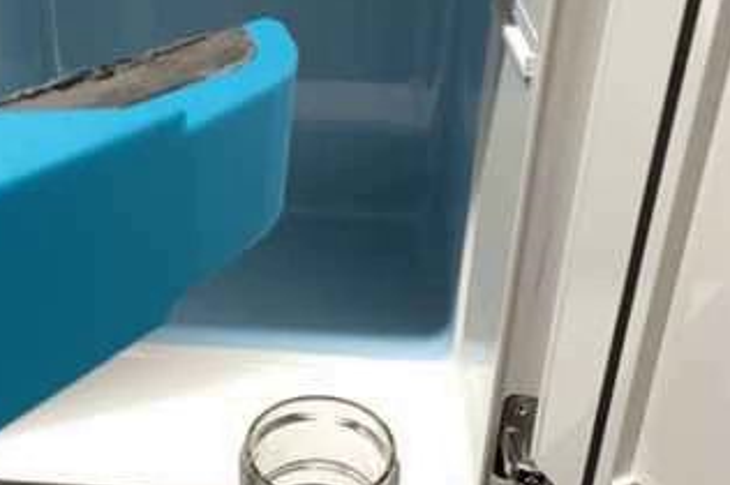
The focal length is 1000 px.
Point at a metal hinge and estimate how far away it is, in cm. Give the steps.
Location: (516, 423)
Endpoints: (520, 396), (520, 483)
Apparent span = 483 - 396 = 87 px
Physical span ~ 2.9 cm
Distance = focal length * physical span / apparent span = 1000 * 2.9 / 87 = 33.3 cm
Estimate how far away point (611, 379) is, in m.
0.285
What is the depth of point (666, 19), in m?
0.249
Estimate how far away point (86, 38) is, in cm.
46.1
